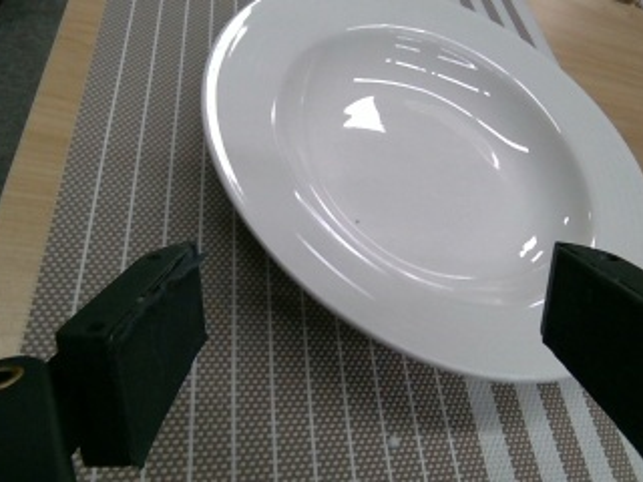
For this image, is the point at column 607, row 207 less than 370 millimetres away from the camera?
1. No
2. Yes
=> 2
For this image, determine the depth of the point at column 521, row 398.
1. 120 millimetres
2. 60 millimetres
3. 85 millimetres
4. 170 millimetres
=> 4
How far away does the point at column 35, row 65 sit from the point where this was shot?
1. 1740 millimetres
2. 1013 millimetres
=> 2
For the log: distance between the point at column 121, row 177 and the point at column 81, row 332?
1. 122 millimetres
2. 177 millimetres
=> 1
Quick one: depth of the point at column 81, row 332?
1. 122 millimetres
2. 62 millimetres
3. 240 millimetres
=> 2
